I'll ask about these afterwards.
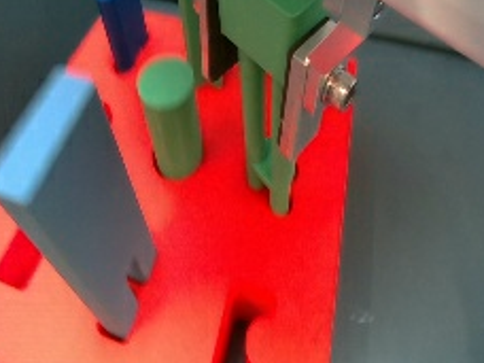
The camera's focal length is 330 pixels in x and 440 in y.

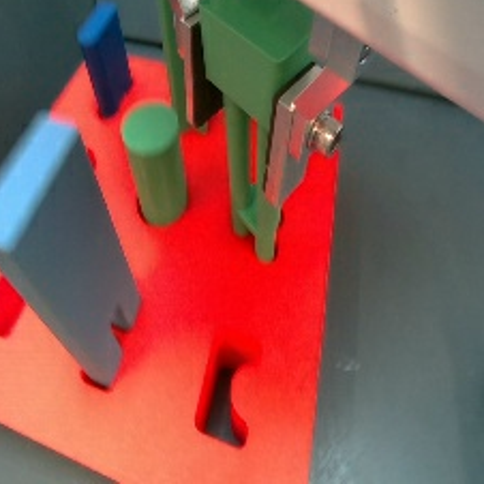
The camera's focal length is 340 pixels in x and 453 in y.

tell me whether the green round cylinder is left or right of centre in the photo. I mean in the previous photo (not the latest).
left
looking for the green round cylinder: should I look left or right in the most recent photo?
left
